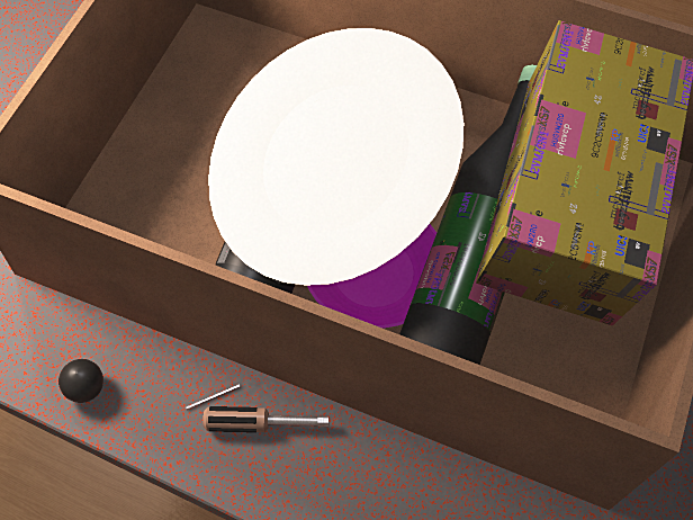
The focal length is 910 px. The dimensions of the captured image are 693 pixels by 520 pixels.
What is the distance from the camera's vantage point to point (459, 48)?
969 mm

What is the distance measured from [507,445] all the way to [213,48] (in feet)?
1.826

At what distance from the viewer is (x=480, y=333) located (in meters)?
0.796

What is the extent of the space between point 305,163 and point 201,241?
16.0cm

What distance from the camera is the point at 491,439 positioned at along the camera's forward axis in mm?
770

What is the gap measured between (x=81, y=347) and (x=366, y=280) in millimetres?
280

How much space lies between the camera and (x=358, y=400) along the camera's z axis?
0.814 m

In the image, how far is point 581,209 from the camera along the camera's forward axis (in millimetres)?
708

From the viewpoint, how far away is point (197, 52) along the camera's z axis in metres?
1.032

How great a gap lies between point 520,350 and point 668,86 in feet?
0.889

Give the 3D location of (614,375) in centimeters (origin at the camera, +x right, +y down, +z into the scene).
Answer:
(25.0, 10.8, 86.1)

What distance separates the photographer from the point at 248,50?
103.6cm

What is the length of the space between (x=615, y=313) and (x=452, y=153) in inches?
7.30

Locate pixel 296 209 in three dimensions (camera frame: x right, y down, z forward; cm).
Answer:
(-4.4, -4.4, 80.6)

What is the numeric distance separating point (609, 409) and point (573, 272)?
19.6 centimetres

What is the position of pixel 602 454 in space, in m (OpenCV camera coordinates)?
(0.196, 0.149, 0.707)

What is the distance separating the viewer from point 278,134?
0.840 m

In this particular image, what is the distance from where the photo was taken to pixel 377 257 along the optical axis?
74.7cm
